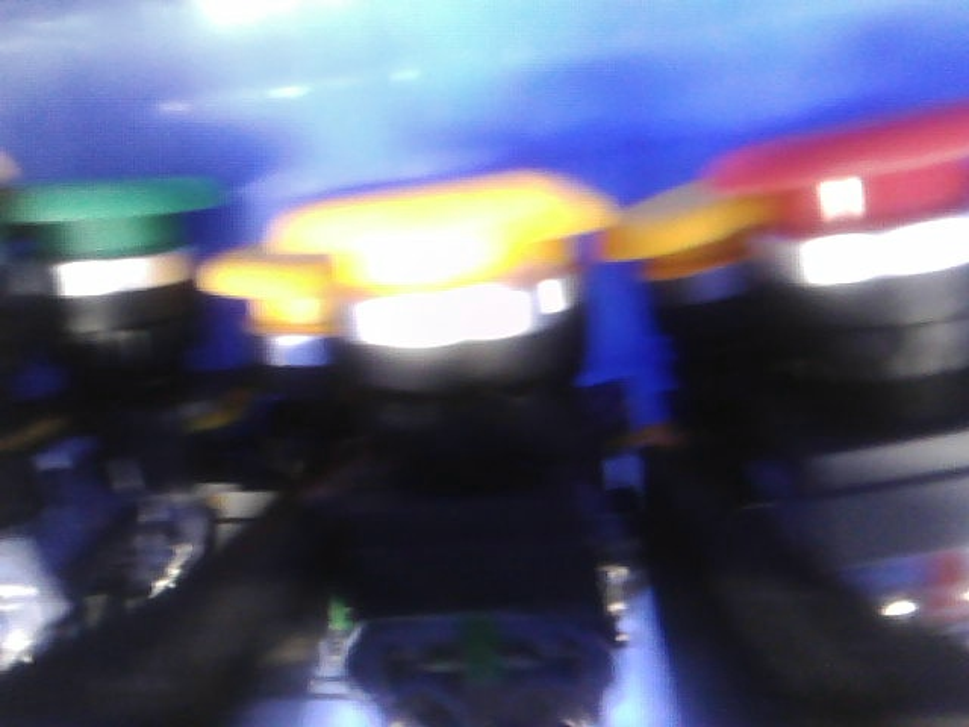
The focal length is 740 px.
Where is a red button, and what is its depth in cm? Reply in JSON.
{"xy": [894, 170], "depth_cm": 8.0}
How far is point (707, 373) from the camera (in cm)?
12.0
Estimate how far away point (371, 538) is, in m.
0.097
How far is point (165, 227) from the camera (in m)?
0.122
